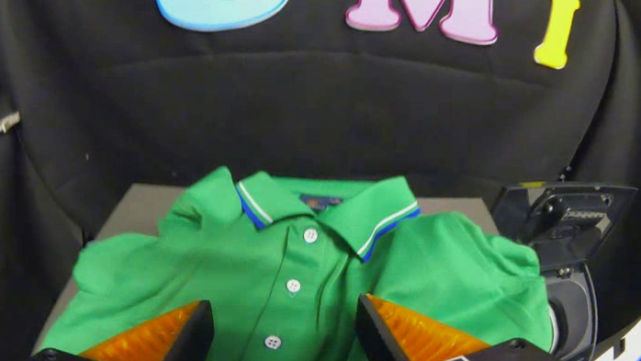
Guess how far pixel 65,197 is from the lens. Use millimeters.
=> It's 702 millimeters away.
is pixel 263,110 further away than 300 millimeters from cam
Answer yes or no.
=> Yes.
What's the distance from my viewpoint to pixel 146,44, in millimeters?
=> It's about 525 millimeters away.
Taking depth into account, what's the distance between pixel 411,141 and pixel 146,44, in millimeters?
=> Looks like 721 millimeters.
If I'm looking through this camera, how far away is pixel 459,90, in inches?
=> Maybe 26.1 inches.
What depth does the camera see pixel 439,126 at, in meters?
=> 0.728 meters from the camera.
